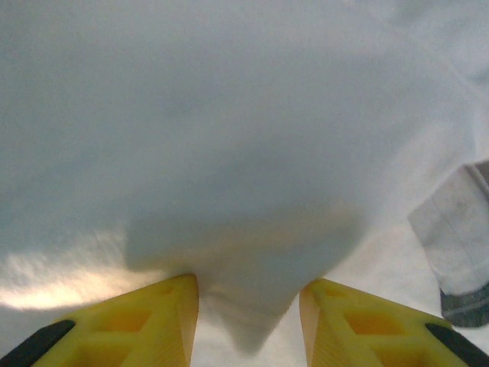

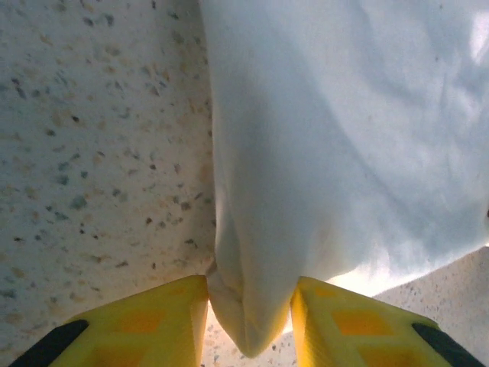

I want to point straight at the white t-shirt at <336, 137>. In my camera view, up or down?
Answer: As shown by the wrist cam, the gripper reaches the white t-shirt at <336, 137> in aim by moving up.
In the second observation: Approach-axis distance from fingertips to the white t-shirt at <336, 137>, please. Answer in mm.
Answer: The gripper's remaining advance to be level with the white t-shirt at <336, 137> is 43 millimetres.
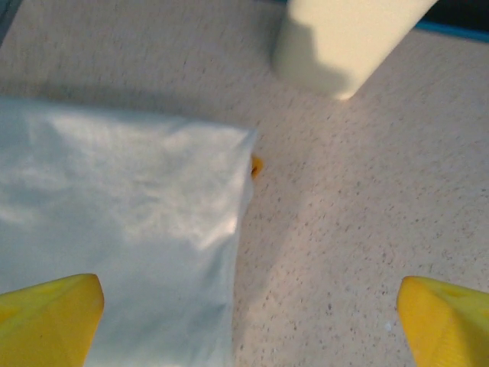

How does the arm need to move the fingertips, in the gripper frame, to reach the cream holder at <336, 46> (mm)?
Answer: In gripper coordinates, the offset from the fingertips to the cream holder at <336, 46> is 90 millimetres right, 60 millimetres up and 274 millimetres forward.
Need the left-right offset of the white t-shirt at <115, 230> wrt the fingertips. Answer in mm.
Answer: Compared with the fingertips, the white t-shirt at <115, 230> sits off to the side by 96 millimetres left.
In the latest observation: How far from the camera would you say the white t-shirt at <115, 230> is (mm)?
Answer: The depth at the white t-shirt at <115, 230> is 213 millimetres.
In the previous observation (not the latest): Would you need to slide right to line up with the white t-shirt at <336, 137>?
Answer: Yes
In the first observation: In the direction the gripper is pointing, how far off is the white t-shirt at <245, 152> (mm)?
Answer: The forward offset of the white t-shirt at <245, 152> from the gripper's fingertips along the approach axis is 32 millimetres.
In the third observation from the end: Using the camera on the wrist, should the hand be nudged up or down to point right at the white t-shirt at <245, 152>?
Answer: To aim directly at the white t-shirt at <245, 152>, the end effector must shift, in its own camera frame, up.
